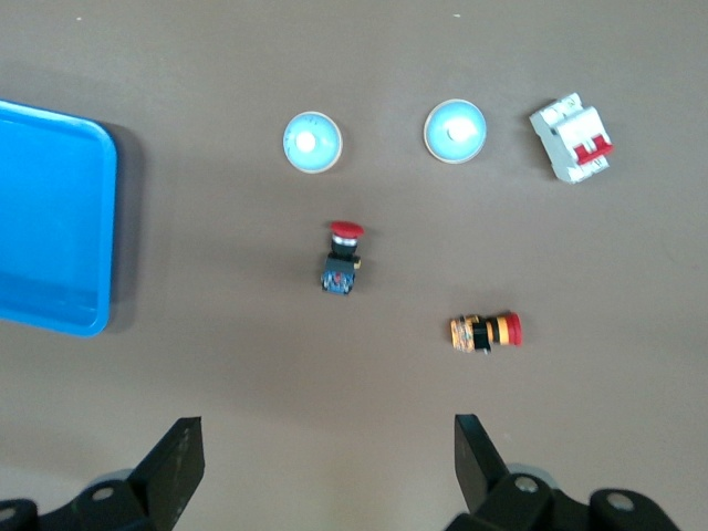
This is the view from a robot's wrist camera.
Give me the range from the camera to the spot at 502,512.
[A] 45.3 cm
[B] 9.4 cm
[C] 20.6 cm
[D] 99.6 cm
[B] 9.4 cm
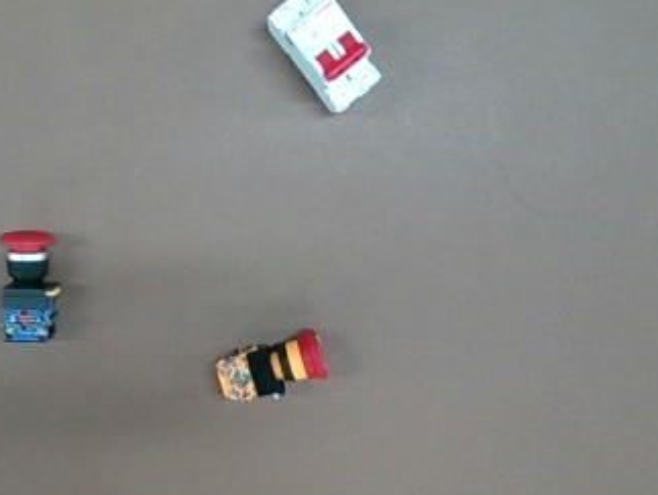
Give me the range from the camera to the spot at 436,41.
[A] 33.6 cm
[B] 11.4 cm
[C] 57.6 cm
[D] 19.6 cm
[C] 57.6 cm
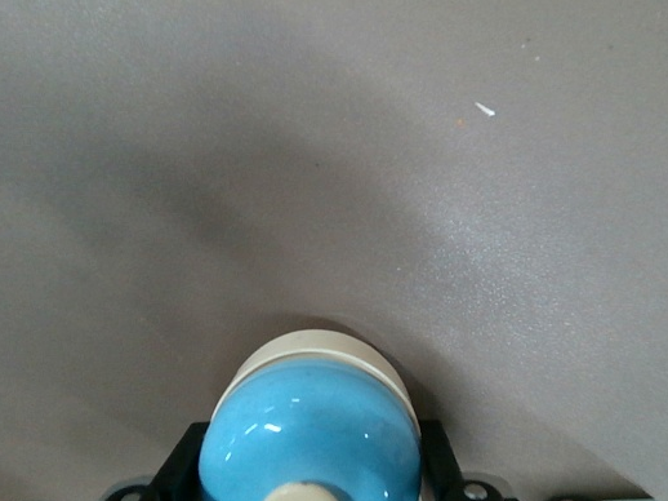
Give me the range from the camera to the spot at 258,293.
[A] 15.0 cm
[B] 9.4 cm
[A] 15.0 cm
